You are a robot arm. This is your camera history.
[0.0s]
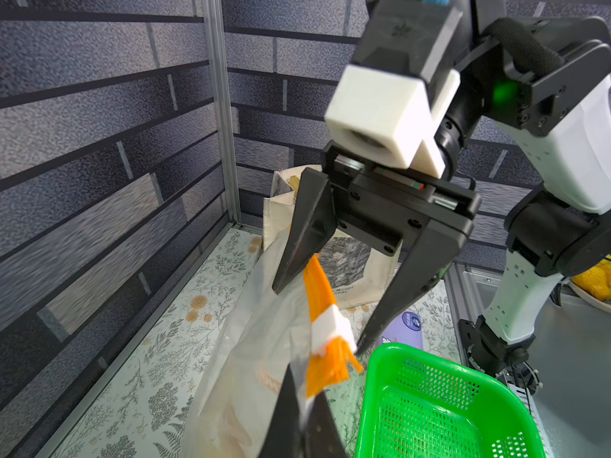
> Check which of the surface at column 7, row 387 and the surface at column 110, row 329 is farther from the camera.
surface at column 110, row 329
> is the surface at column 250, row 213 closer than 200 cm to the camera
Yes.
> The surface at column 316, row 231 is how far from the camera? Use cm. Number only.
18.6
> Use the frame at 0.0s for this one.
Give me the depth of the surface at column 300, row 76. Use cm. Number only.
65.8
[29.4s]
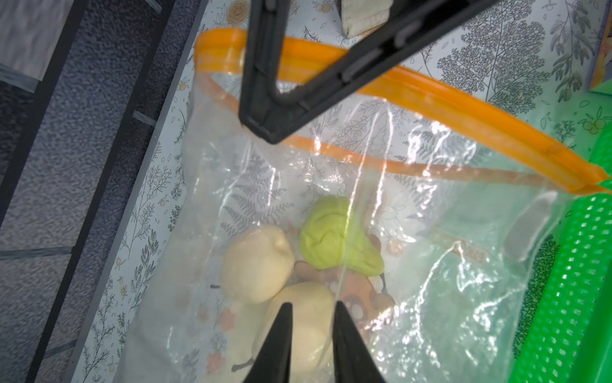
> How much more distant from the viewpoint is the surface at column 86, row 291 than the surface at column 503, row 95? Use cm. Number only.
10.9
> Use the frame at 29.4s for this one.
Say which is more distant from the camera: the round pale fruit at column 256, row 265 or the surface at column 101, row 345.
surface at column 101, row 345
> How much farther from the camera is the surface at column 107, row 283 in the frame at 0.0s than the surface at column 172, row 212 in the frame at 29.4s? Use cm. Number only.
19.2
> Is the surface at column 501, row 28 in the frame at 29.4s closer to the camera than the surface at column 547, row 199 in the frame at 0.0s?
Yes.
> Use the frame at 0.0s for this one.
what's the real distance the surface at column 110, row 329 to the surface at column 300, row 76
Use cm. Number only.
70.3
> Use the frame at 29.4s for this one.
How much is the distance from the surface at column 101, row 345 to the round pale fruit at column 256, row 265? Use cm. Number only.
31.4
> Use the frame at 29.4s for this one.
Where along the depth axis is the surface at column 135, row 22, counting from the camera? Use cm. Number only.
30.6
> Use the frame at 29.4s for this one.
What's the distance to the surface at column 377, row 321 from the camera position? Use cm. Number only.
22.4
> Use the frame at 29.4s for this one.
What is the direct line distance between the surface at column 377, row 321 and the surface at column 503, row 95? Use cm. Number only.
26.5
